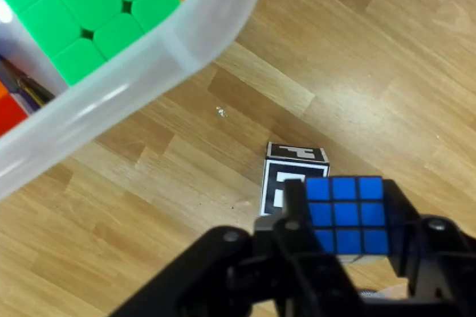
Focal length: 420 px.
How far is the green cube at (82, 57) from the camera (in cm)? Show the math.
Real span ≈ 1.7 cm
Opposite edges: (61, 73), (95, 48)
Apparent span = √((95 − 61)² + (73 − 48)²) = 42 px
Depth = focal length × real span / apparent span = 420 × 1.7 / 42 = 17.0 cm
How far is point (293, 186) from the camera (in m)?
0.16
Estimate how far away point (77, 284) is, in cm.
45.1
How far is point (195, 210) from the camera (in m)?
0.43
